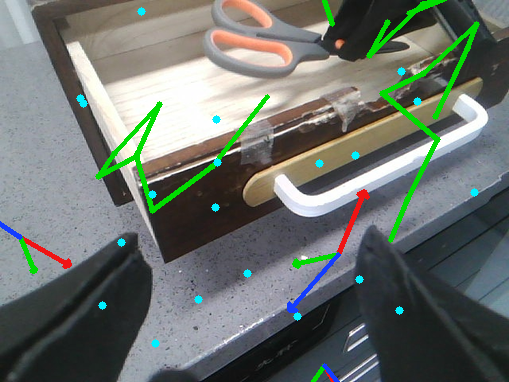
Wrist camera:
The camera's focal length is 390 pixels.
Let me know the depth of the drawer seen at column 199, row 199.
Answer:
Approx. 0.215m.
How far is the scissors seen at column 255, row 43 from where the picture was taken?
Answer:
Approx. 0.287m.
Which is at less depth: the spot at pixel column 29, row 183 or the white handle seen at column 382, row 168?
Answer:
The white handle seen at column 382, row 168.
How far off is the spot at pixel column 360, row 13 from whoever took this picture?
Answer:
Approx. 0.298m.
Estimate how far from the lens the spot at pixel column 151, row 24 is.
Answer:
Approx. 0.374m.
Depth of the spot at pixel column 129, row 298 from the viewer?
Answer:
Approx. 0.096m.
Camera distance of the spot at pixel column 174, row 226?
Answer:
Approx. 0.221m.
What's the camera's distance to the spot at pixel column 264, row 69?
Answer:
Approx. 0.275m.
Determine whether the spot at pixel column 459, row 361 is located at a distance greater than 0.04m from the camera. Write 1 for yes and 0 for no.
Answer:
1
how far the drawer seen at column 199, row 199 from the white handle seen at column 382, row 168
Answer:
Approx. 0.112m.
